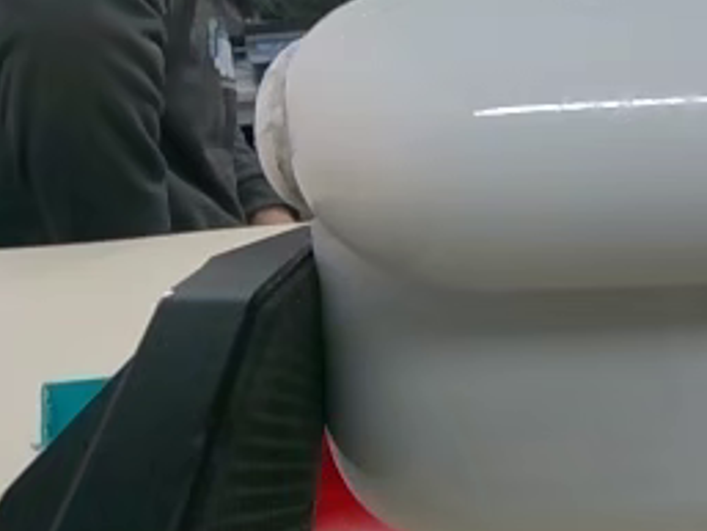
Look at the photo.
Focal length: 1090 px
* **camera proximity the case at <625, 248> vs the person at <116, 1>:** The case.
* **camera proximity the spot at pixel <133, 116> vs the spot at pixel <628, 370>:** The spot at pixel <628, 370>.
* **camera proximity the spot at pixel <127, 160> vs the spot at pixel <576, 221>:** The spot at pixel <576, 221>.
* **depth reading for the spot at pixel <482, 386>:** 3.4 inches.
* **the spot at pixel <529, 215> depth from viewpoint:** 3.0 inches.
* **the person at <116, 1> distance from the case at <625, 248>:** 33.8 inches.
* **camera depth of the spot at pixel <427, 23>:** 3.1 inches.
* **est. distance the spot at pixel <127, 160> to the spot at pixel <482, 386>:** 32.4 inches.
